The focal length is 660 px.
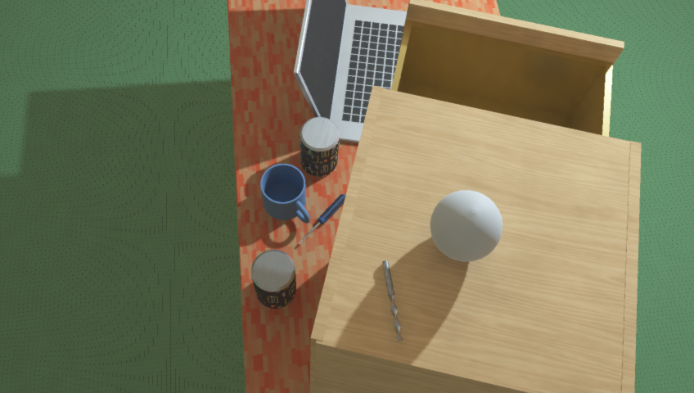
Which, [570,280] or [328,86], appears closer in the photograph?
[570,280]

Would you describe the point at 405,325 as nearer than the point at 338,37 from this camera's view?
Yes

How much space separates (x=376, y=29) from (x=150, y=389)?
107.9 centimetres

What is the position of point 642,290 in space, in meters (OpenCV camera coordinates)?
(0.861, 0.273, 1.907)

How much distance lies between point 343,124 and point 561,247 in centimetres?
71.6

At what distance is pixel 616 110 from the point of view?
2.175 metres

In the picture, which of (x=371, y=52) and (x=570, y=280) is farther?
(x=371, y=52)

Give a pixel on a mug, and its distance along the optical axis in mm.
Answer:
(284,190), 1277 mm

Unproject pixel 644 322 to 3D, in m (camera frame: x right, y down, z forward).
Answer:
(0.847, 0.357, 1.866)

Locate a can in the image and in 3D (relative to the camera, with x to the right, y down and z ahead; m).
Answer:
[274,278], at (-0.120, 0.137, 1.089)

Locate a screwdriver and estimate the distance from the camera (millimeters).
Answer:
[327,214], 1248 millimeters

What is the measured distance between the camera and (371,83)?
54.49 inches

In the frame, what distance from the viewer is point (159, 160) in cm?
200.5

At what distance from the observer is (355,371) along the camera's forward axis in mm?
714

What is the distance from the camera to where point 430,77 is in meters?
0.954

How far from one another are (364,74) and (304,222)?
369 mm

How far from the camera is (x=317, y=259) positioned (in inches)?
48.18

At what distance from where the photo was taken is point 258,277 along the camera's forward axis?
1.088 metres

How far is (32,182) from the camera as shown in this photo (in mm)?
1949

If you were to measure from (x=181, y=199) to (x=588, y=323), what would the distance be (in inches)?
58.80
